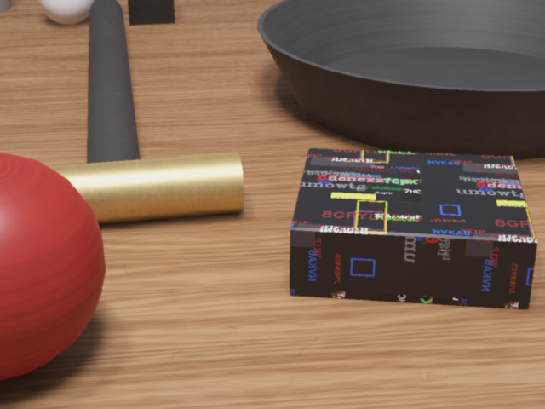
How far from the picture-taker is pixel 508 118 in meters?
0.43

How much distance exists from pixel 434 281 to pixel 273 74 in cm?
28.4

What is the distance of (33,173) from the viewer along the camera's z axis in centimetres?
28.6

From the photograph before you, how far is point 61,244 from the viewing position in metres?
0.28

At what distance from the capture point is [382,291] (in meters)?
0.34

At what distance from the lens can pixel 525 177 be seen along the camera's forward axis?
442 millimetres

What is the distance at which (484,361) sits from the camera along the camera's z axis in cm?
30.8

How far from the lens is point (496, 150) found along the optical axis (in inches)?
17.89

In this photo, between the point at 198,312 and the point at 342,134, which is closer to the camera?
the point at 198,312

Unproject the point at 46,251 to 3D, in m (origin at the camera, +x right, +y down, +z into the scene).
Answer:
(-0.067, 0.014, 0.271)

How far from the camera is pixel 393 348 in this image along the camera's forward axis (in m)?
0.32

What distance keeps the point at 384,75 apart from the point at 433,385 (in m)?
0.31

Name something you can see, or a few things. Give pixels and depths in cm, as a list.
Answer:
- box (412, 229): 33.1 cm

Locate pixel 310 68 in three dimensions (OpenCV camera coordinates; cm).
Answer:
(1.9, -6.9, 46.2)

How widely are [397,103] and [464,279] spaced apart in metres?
0.13

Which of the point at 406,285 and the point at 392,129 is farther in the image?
the point at 392,129

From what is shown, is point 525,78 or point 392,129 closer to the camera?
point 392,129

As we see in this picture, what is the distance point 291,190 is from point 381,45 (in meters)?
0.23
